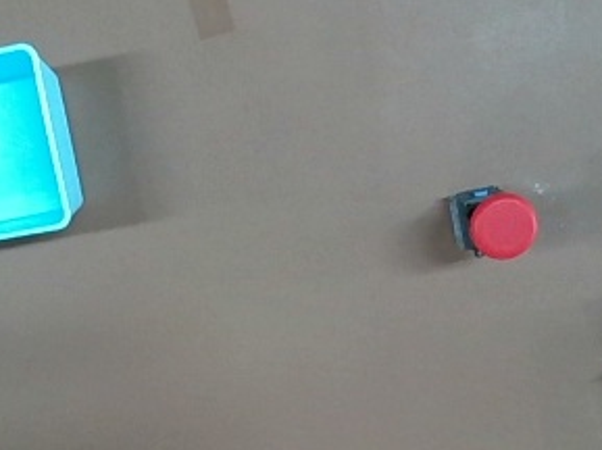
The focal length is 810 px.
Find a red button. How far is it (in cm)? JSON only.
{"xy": [505, 221], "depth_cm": 46.6}
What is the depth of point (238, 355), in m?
0.56
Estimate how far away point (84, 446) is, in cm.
57.7
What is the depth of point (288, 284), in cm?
55.4
